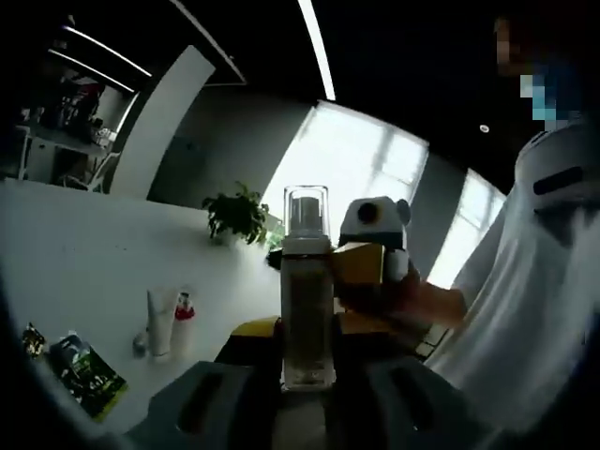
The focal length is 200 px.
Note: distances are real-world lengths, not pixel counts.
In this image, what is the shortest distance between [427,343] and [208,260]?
8.433 ft

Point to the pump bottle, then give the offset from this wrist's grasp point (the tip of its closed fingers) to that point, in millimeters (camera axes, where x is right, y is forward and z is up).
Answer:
(307, 309), offset (4, -24, 4)

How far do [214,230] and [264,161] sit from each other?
191.9cm

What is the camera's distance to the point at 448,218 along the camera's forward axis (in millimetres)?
2078

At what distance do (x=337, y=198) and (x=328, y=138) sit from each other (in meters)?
0.862

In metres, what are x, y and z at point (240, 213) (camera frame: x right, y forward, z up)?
(-0.335, 1.007, 0.058)

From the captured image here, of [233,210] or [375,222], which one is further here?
[233,210]

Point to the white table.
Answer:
(84, 262)

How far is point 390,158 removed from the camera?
7.660 feet

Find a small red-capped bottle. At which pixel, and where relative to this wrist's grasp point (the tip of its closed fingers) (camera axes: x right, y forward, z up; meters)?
[184,323], offset (-0.204, 0.141, -0.121)

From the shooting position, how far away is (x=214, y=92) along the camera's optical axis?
3.001 meters

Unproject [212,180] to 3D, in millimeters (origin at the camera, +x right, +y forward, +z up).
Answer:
(-1439, 2827, 688)

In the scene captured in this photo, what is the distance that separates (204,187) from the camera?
112.06 inches

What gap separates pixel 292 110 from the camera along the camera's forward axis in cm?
265.4

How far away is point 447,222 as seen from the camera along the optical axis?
2.081m

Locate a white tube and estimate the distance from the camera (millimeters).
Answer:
(160, 323), 218 millimeters

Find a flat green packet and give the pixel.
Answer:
[84, 375]

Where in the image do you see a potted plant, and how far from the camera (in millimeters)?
(236,214), 1005 millimeters

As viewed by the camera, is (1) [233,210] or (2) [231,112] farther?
(2) [231,112]

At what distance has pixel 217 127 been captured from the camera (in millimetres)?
2885

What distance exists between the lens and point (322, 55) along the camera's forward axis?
56.02 inches

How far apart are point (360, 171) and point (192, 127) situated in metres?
3.111
